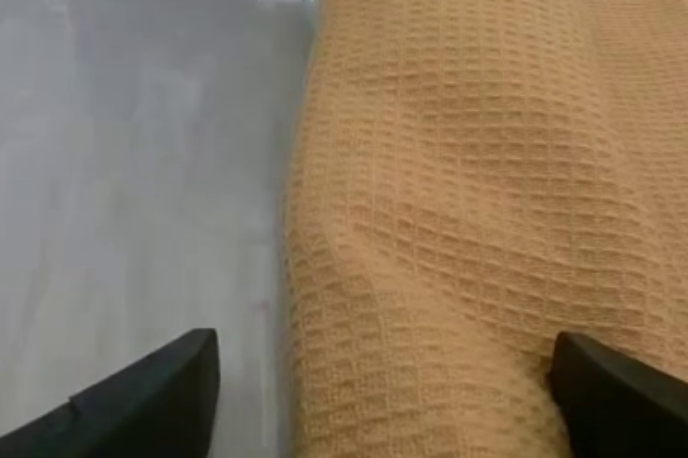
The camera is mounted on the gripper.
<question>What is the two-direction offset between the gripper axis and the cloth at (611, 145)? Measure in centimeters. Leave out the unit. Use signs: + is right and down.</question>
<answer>4.5, -3.3</answer>
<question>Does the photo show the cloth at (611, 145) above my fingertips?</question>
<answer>yes</answer>
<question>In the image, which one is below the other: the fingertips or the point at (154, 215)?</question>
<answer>the fingertips</answer>
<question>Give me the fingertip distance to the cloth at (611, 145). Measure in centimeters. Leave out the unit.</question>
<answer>6.1</answer>
